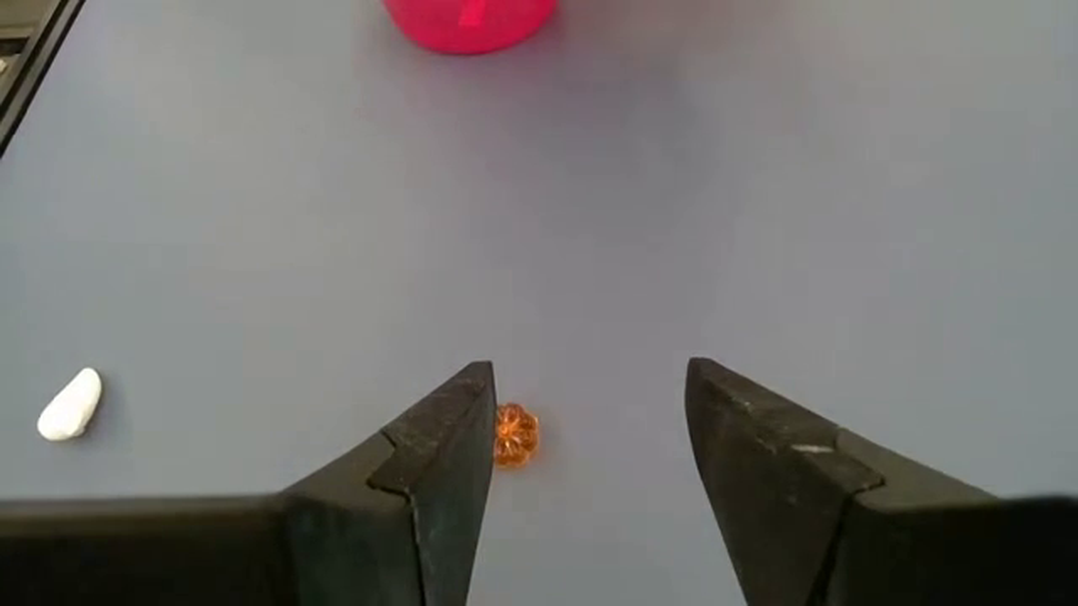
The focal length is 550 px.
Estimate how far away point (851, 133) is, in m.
0.257
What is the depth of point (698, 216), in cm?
24.3
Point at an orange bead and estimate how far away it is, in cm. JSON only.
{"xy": [517, 423], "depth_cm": 20.1}
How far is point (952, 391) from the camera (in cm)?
20.2
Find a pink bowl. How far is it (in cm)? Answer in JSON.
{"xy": [455, 26], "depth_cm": 27.7}
